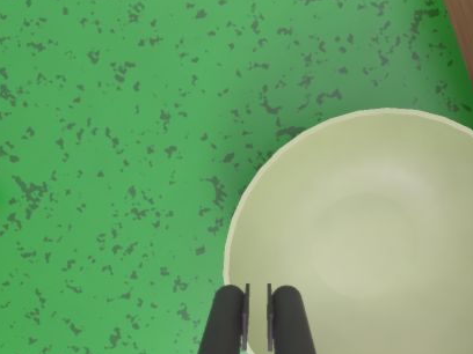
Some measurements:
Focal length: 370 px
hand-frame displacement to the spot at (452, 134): Right 111 millimetres, then up 50 millimetres, then forward 106 millimetres.
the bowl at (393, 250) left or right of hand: Right.
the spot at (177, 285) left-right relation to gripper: Left.
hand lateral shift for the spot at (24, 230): Left 166 millimetres.
